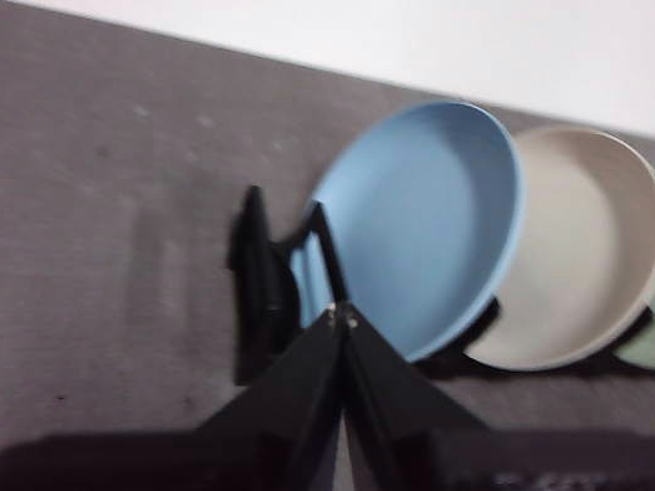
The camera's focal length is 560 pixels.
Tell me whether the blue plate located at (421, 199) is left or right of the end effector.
right
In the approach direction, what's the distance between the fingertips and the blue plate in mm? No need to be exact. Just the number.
277
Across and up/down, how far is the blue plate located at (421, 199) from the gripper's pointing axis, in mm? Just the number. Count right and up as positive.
60, -67
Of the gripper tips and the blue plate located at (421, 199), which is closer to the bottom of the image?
the gripper tips
